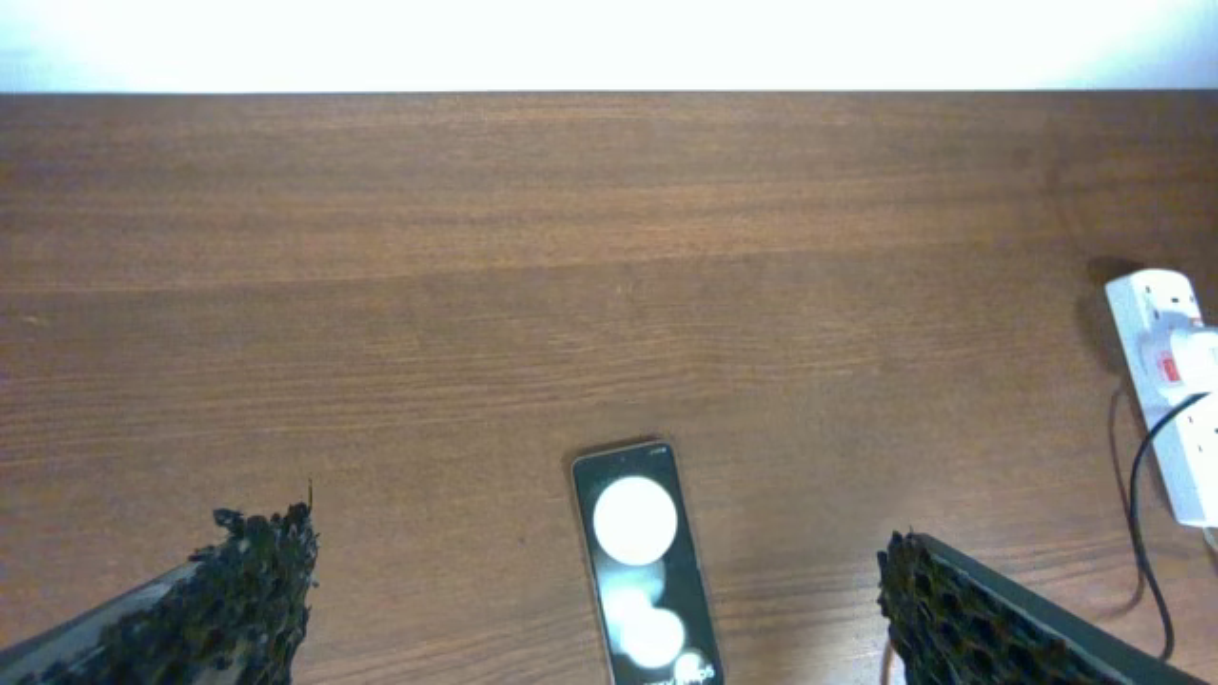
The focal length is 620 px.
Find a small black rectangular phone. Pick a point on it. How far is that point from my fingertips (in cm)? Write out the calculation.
Where the fingertips would meet: at (603, 562), depth ≈ 9.5 cm
Small black rectangular phone: at (661, 647), depth ≈ 40.0 cm
Ahead = object depth - fingertip depth = 40.0 - 9.5 = 30.5 cm
Right of the fingertips ≈ 3.4 cm
Down from the fingertips ≈ 16.4 cm
Straight-line distance = √(ahead² + right² + down²) = √(30.5² + 3.4² + 16.4²) = 34.8 cm
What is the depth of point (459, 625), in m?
0.386
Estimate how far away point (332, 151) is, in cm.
45.2
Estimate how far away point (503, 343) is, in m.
0.437
